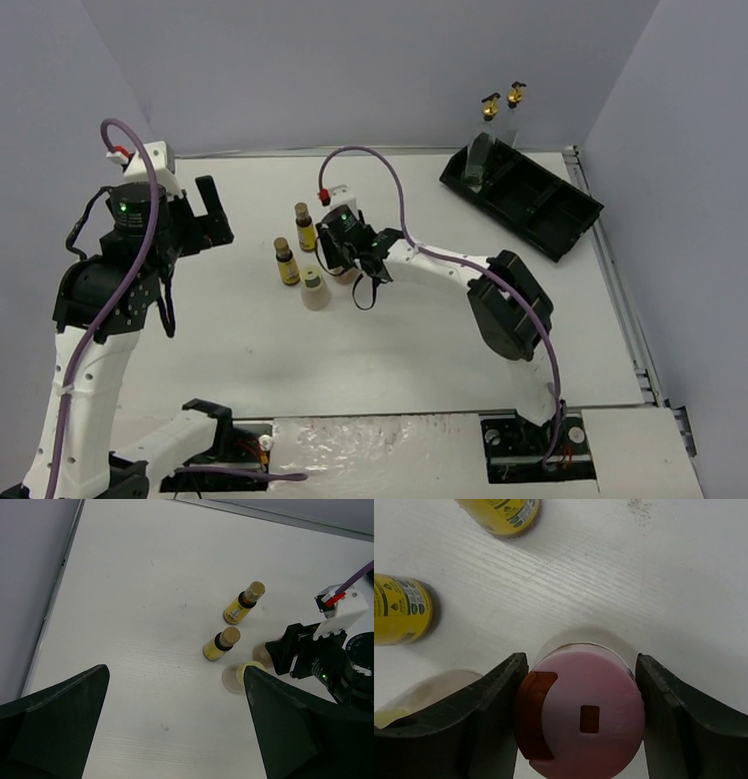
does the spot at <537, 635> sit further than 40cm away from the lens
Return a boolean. false
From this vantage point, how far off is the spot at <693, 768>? 7.1cm
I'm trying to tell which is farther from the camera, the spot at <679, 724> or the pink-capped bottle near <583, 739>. the pink-capped bottle near <583, 739>
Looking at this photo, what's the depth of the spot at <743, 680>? 21.5cm
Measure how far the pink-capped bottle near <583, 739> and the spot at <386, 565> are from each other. 19.2cm
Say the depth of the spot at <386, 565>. 23.2cm
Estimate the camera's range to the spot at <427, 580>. 23.0cm
